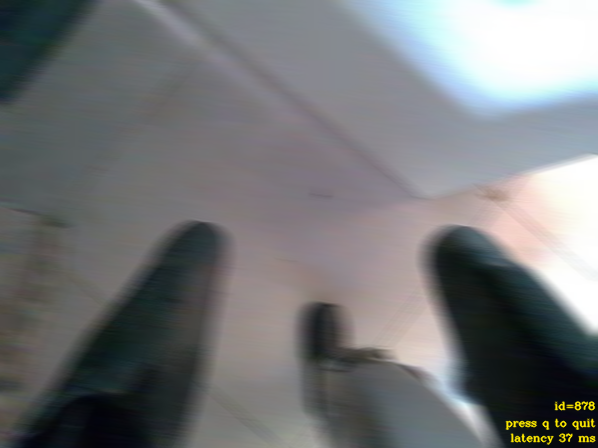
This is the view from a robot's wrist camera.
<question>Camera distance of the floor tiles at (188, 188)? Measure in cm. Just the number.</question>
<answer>63.5</answer>
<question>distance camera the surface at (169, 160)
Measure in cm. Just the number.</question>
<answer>63.9</answer>
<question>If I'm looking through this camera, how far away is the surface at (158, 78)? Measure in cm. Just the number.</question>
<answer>64.4</answer>
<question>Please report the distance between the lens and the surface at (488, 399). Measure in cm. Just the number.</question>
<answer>7.7</answer>
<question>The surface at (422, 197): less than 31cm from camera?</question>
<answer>no</answer>
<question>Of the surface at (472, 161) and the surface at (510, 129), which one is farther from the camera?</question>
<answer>surface at (472, 161)</answer>
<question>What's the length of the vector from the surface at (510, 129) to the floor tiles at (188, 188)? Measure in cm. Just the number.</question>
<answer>48.3</answer>
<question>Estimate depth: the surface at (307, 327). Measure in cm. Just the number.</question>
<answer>61.7</answer>
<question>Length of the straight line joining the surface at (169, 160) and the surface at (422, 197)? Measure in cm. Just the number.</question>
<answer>42.7</answer>
